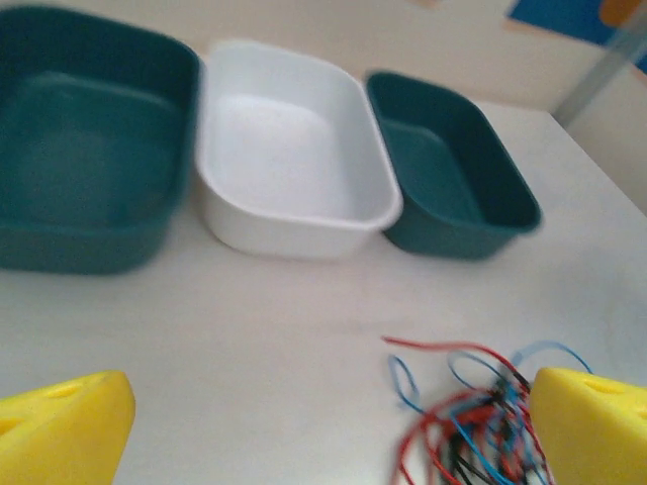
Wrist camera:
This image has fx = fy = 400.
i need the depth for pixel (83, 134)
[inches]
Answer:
roughly 13.5 inches
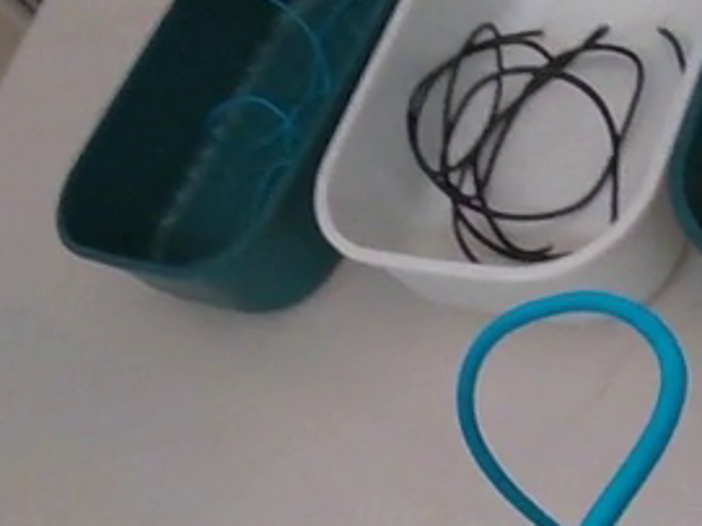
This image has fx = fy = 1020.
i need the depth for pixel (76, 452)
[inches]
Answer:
roughly 22.2 inches
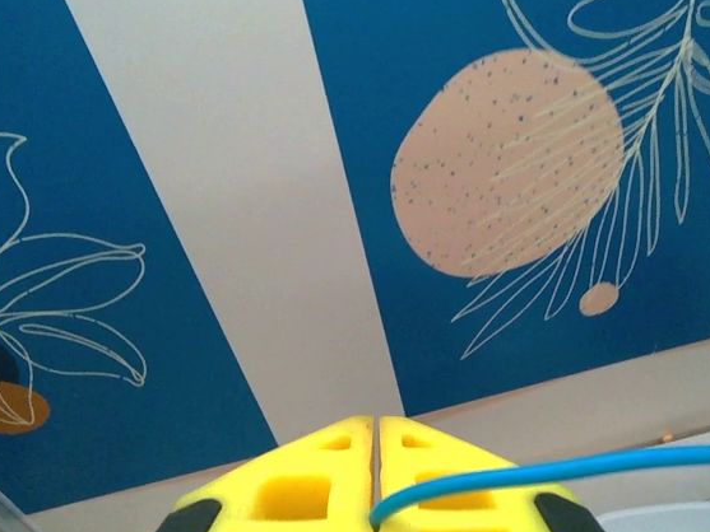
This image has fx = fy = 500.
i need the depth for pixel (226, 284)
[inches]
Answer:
roughly 14.7 inches
